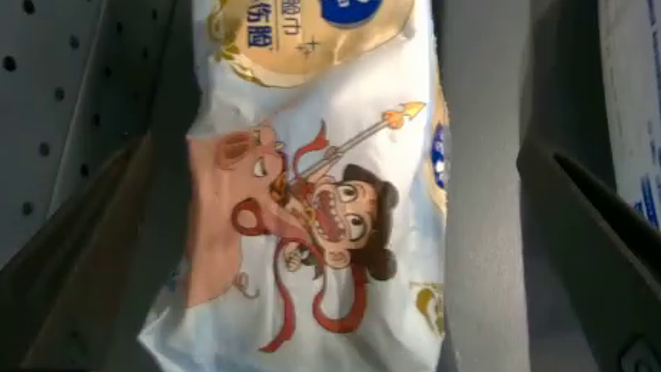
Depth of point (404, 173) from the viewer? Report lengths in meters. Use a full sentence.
The camera is separated from point (404, 173) by 0.108 m.
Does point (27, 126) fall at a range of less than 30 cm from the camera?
Yes
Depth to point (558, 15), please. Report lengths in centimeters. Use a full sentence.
Point (558, 15) is at a depth of 22.6 cm.
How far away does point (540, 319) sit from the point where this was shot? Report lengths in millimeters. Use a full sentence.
The distance between the lens and point (540, 319) is 189 mm.
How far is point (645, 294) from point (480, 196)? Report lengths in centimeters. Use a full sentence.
The real-world distance between point (645, 294) and point (480, 196) is approximately 12.7 cm.
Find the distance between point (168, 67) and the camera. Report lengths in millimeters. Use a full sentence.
From where the picture was taken, point (168, 67) is about 272 mm away.
